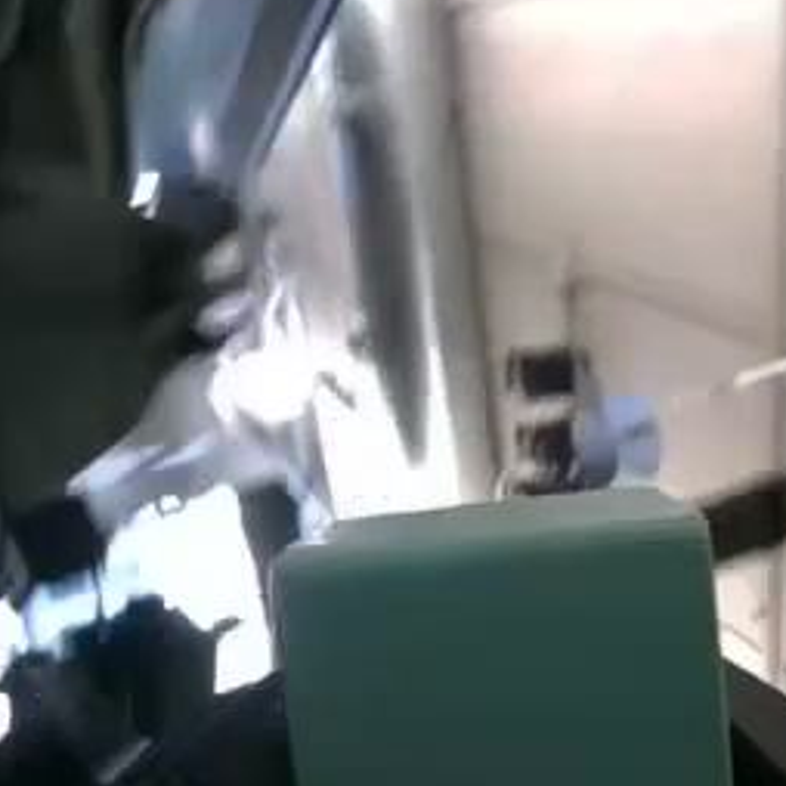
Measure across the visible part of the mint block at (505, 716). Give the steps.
Real size ~ 3.3 cm
Endpoints: (288, 736), (726, 697)
Size in pixels = sqrt((726 - 288)**2 + (736 - 697)**2) = 440 px
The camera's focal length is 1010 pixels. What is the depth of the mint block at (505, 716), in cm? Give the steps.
Distance from the camera = focal length * real size / size in pixels = 1010 * 3.3 / 440 = 7.6 cm
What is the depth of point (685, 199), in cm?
266.4
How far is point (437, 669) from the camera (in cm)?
7.6
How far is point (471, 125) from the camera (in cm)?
353.2
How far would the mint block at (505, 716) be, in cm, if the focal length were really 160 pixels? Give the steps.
Distance from the camera = focal length * real size / size in pixels = 160 * 3.3 / 440 = 1.2 cm
